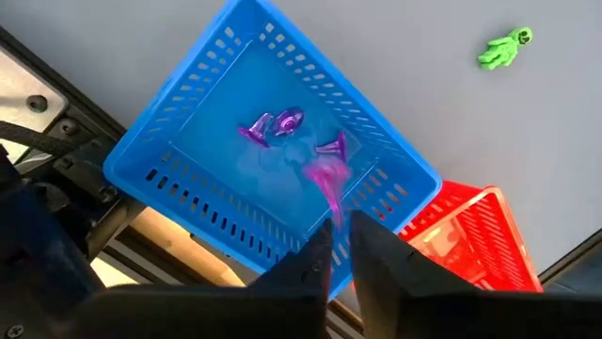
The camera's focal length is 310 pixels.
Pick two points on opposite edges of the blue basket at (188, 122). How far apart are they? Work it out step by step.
Physical size: about 11.5 cm
Edge pixels: (217, 247), (345, 79)
Size in the image = sqrt((345 - 217)^2 + (247 - 79)^2) = 211 px
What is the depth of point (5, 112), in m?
0.161
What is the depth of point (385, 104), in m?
0.224
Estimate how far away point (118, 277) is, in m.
0.212
